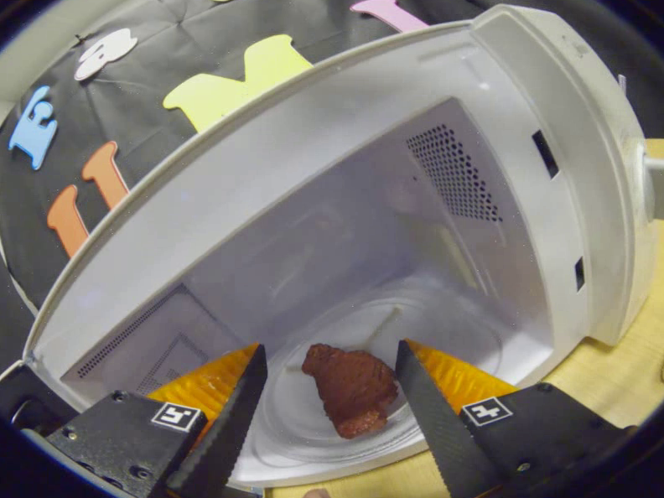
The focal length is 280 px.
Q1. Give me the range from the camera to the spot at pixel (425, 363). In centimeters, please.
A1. 11 cm.

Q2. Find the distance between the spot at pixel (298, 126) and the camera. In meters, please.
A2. 0.06 m.

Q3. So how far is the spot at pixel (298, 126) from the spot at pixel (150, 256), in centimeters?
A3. 6 cm.

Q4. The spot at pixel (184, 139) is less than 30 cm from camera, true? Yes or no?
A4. No.

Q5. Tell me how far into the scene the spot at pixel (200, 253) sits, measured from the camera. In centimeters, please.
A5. 7 cm.

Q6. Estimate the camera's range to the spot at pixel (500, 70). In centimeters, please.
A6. 6 cm.

